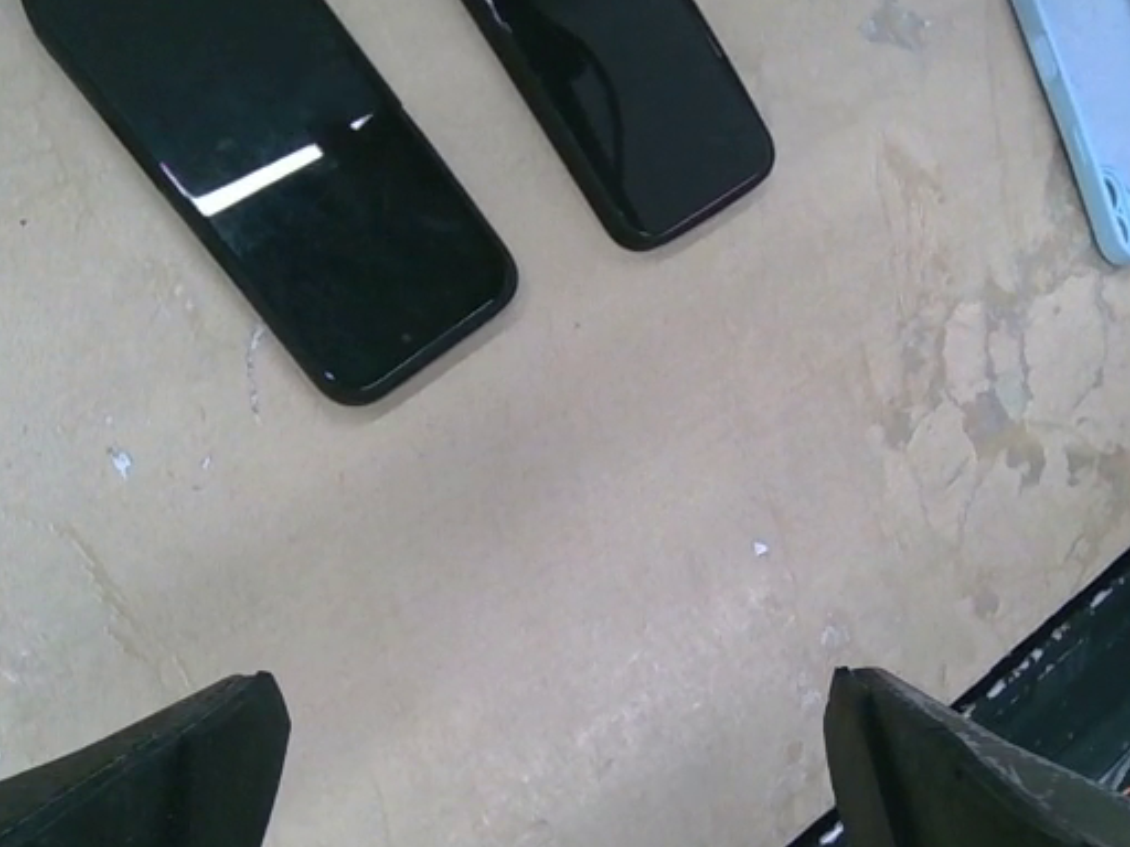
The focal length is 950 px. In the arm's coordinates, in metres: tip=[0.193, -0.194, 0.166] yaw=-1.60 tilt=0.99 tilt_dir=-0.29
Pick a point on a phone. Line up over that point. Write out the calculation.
Phone: at (226, 78)
Spot straight below the gripper: (395, 664)
Gap right in the image: about -0.057 m
Gap up in the image: about 0.172 m
Image right, in the arm's axes = (cos(yaw), sin(yaw)) = (cos(-1.60), sin(-1.60)) = (-0.029, -1.000)
Image up, in the arm's axes = (-sin(yaw), cos(yaw)) = (1.000, -0.029)
Move = gap right * image right + gap up * image up = -0.057 * (-0.029, -1.000) + 0.172 * (1.000, -0.029) = (0.174, 0.052) m
Goal = tip + move = (0.193, -0.194) + (0.174, 0.052) = (0.367, -0.142) m
Length of the move = sqrt(0.174^2 + 0.052^2) = 0.182 m
Lined up to begin with (within 0.02 m)? 0.182 >= 0.02, so no
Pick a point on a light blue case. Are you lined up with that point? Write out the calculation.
Light blue case: at (1111, 78)
Spot straight below the gripper: (395, 664)
Gap right in the image: about 0.316 m
Gap up in the image: about 0.263 m
Image right, in the arm's axes = (cos(yaw), sin(yaw)) = (cos(-1.60), sin(-1.60)) = (-0.029, -1.000)
Image up, in the arm's axes = (-sin(yaw), cos(yaw)) = (1.000, -0.029)
Move = gap right * image right + gap up * image up = 0.316 * (-0.029, -1.000) + 0.263 * (1.000, -0.029) = (0.254, -0.324) m
Goal = tip + move = (0.193, -0.194) + (0.254, -0.324) = (0.447, -0.518) m
Length of the move = sqrt(0.254^2 + (-0.324)^2) = 0.412 m
Lined up (within 0.02 m)? 0.412 >= 0.02, so no
